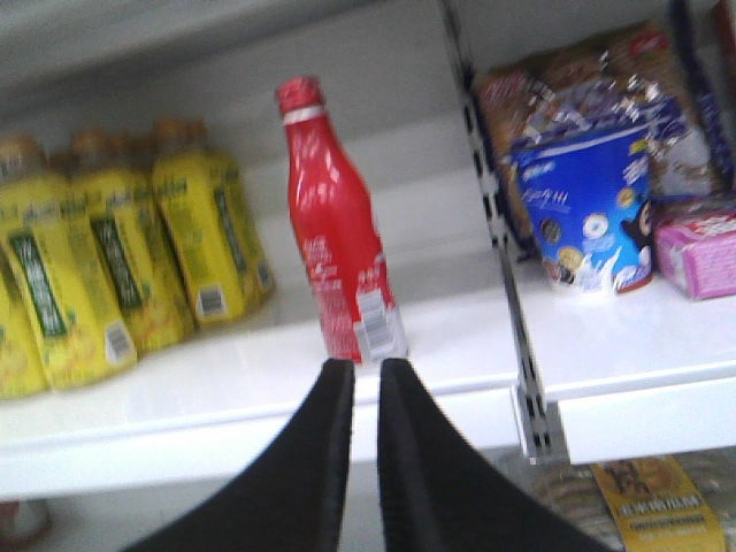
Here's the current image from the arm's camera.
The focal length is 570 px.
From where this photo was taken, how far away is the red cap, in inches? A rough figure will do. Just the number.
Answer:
13
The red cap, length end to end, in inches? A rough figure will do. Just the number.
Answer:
1
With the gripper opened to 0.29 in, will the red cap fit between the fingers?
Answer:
No
